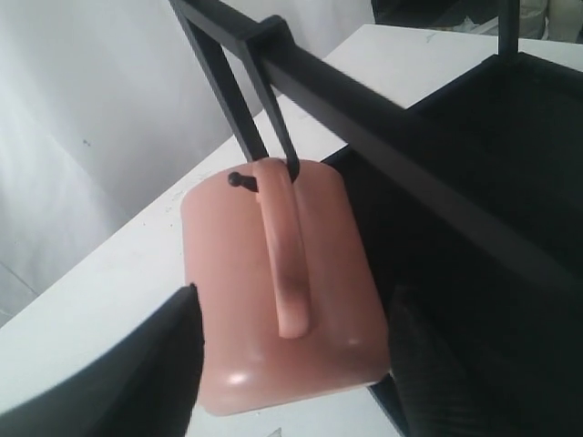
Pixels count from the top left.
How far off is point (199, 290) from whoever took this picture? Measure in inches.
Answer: 7.1 in
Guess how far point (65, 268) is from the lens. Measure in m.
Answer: 0.703 m
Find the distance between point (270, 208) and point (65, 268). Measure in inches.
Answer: 25.9 in
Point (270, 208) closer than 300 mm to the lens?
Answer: yep
